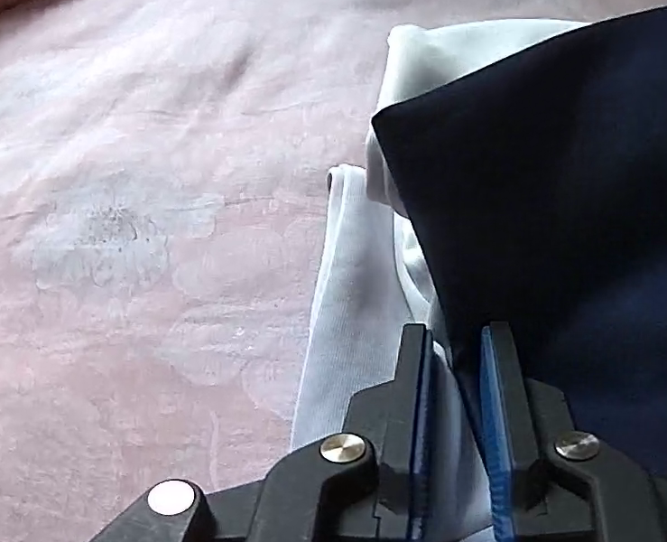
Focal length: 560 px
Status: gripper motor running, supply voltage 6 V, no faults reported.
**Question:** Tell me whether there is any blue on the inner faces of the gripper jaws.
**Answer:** Yes, the inner faces of the jaws are blue.

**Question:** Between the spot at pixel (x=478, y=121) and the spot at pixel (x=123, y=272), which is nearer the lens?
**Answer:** It's the spot at pixel (x=478, y=121).

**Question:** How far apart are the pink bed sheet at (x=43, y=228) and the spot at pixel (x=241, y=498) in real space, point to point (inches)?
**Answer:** Estimated: 7.4 inches.

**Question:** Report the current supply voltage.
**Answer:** 6 V

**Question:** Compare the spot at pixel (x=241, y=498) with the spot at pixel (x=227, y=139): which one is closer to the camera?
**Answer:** The nearer one is the spot at pixel (x=241, y=498).

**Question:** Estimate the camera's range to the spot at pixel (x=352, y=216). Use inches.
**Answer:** Somewhere near 6.6 inches.

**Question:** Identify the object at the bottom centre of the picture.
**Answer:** It is a black two-jawed gripper.

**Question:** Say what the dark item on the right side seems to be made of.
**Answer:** Smooth woven fabric

